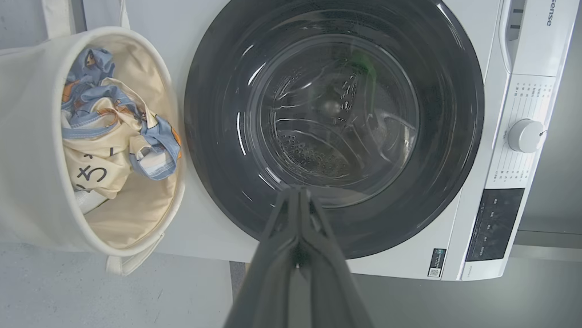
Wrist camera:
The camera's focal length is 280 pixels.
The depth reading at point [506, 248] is 50 cm.
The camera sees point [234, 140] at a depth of 50 cm.
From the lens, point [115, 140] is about 39 cm away.
